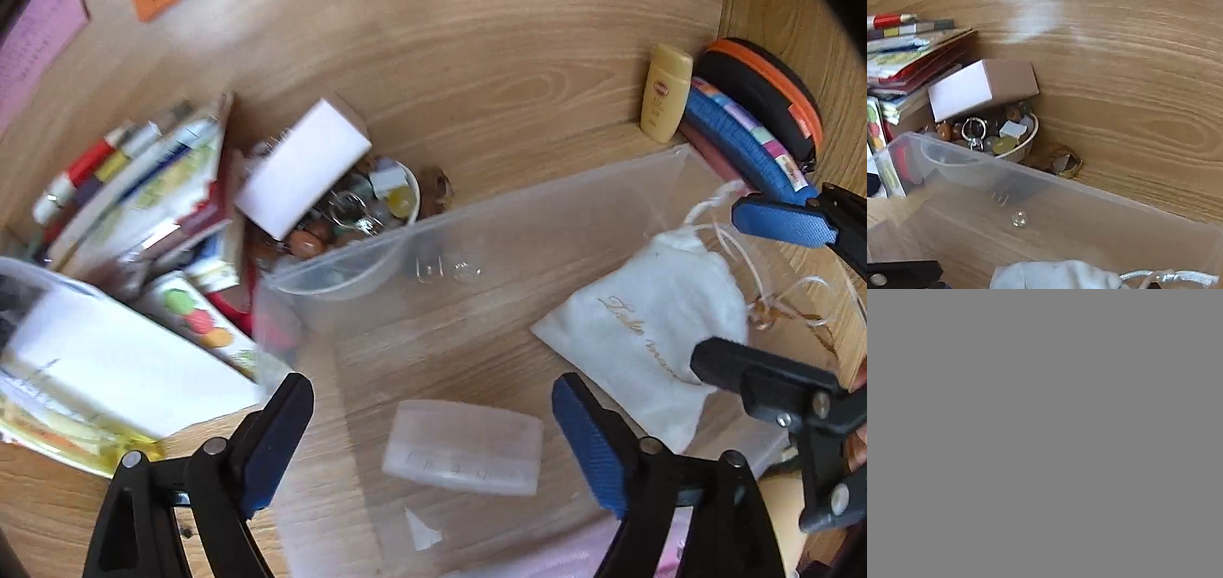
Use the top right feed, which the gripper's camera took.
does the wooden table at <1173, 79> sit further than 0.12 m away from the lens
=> Yes
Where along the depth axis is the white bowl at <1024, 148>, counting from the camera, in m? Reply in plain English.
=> Seen from the camera, the white bowl at <1024, 148> lies at a depth of 0.263 m.
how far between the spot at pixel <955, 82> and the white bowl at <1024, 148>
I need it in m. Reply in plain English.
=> distance from the spot at pixel <955, 82> to the white bowl at <1024, 148> is roughly 0.082 m
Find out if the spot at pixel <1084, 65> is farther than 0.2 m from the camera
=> Yes
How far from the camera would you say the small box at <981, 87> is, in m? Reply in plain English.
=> Along the camera's viewing axis, the small box at <981, 87> is 0.235 m out.
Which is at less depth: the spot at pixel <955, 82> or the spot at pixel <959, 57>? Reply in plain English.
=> In this photo, of the spot at pixel <955, 82> and the spot at pixel <959, 57>, the one closer to the camera is the spot at pixel <955, 82>.
